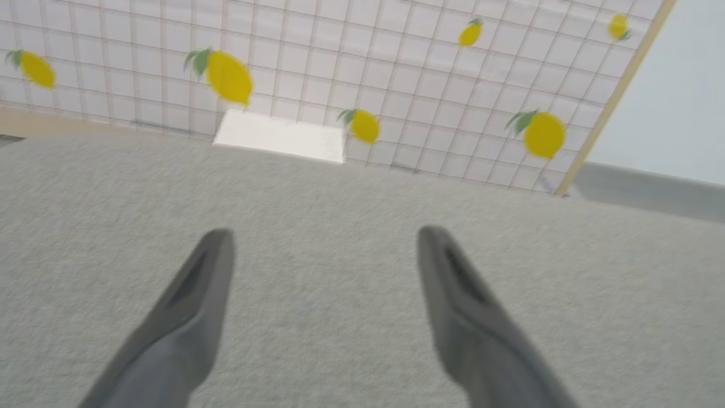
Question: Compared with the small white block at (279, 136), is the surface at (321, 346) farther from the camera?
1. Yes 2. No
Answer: 2.

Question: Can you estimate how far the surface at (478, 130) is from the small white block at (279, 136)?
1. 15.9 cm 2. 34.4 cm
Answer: 2.

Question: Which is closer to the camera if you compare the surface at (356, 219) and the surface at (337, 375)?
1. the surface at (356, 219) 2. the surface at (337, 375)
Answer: 2.

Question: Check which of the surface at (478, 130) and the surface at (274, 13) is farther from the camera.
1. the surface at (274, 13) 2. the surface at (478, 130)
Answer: 2.

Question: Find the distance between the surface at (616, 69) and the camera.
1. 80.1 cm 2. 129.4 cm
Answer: 1.

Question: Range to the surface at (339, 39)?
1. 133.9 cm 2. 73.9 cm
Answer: 2.

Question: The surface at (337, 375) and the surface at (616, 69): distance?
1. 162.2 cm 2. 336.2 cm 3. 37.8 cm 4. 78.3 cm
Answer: 4.

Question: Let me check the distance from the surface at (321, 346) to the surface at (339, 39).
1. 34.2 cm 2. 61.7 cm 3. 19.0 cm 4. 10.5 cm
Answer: 2.

